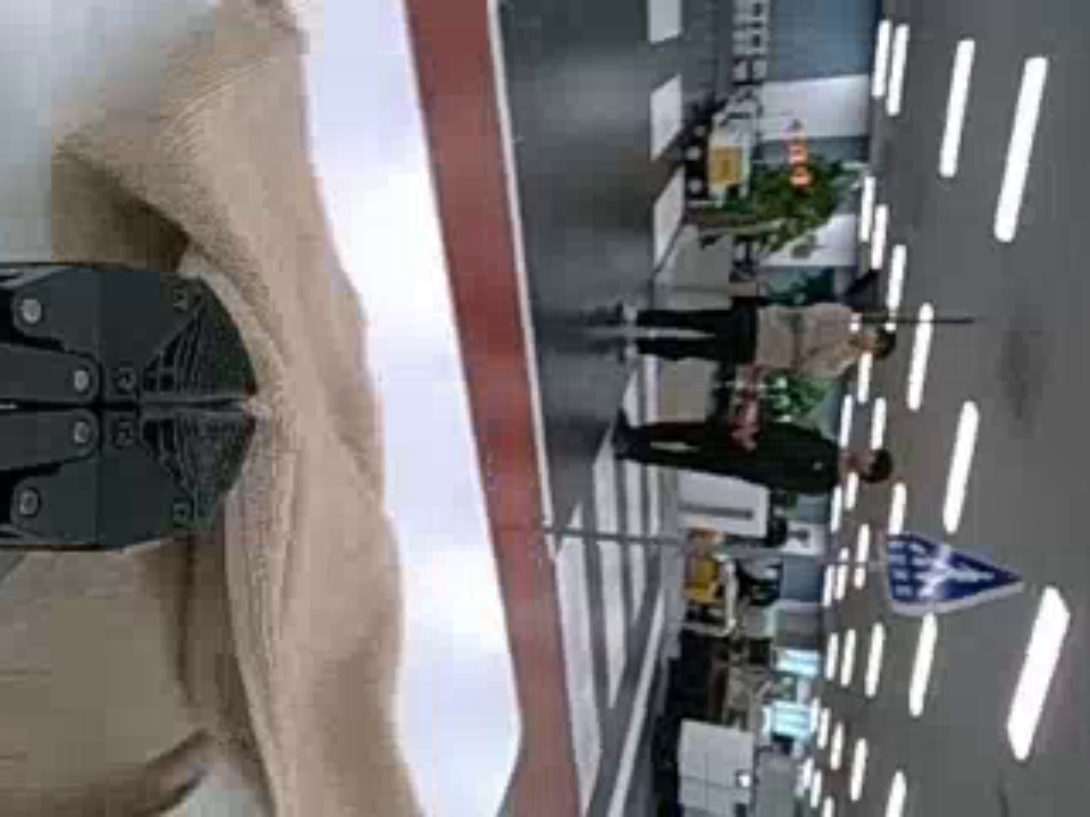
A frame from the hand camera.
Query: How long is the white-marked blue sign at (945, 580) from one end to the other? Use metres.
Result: About 0.47 m
